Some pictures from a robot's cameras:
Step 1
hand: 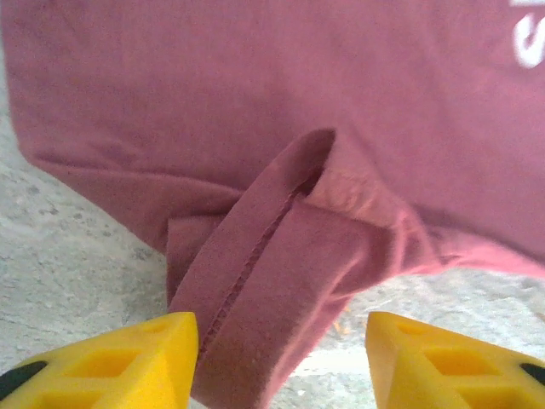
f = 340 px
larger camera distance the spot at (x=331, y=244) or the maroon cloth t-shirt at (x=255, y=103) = maroon cloth t-shirt at (x=255, y=103)
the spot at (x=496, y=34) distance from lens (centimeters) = 17
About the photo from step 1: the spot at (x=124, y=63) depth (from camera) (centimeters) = 13
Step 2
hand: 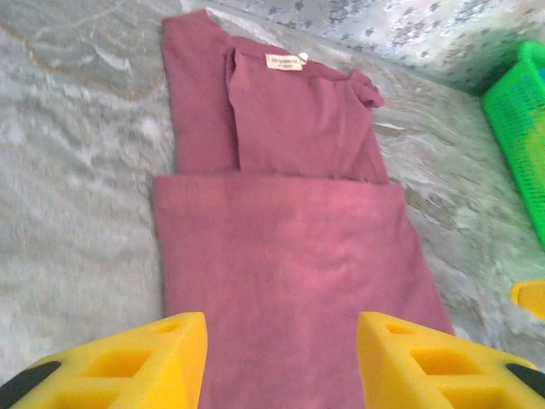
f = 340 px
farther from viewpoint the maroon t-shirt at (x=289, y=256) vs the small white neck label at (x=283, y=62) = small white neck label
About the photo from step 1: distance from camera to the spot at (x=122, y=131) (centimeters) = 13
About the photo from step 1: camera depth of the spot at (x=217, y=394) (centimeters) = 11
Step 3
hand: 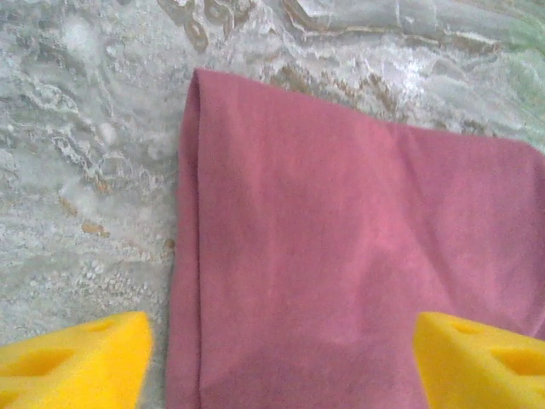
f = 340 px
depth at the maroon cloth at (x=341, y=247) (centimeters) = 18
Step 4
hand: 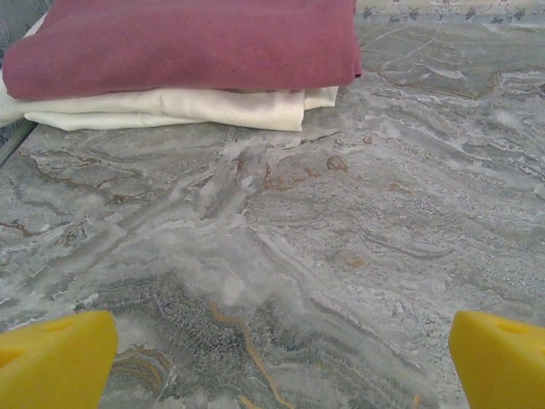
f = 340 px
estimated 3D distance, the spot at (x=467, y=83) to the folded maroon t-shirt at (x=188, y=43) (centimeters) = 23
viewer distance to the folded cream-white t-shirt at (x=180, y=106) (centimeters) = 24
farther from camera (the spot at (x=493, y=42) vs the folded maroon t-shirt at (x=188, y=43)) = spot at (x=493, y=42)
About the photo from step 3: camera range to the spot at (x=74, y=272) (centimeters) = 14
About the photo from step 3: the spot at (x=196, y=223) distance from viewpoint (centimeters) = 16
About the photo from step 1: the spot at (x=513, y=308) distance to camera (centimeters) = 18
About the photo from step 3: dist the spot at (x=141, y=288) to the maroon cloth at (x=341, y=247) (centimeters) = 10
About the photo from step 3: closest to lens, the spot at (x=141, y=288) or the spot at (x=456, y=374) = spot at (x=456, y=374)
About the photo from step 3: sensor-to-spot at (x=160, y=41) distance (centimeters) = 17
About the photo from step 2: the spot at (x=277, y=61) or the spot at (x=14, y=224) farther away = spot at (x=277, y=61)
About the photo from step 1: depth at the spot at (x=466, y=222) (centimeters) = 17
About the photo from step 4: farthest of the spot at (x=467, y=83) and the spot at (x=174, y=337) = spot at (x=467, y=83)
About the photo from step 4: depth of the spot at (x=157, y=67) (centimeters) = 23
